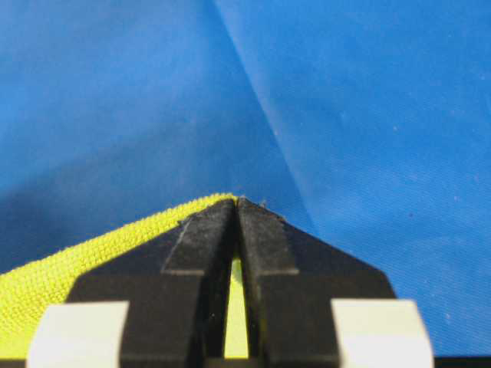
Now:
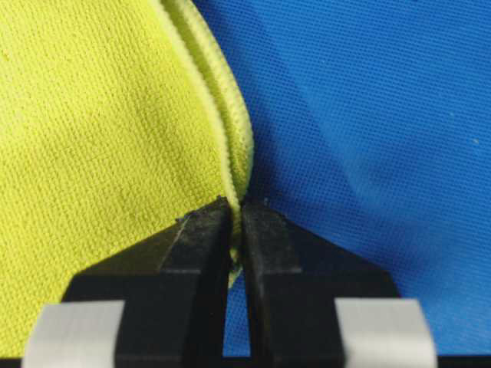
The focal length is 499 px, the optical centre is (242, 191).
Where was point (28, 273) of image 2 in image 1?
out of view
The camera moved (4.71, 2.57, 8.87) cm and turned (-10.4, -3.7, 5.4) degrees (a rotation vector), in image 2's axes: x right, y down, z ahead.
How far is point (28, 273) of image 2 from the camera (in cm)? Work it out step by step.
Match in image 1: out of view, so can't triangulate
Depth ≈ 16.4 cm
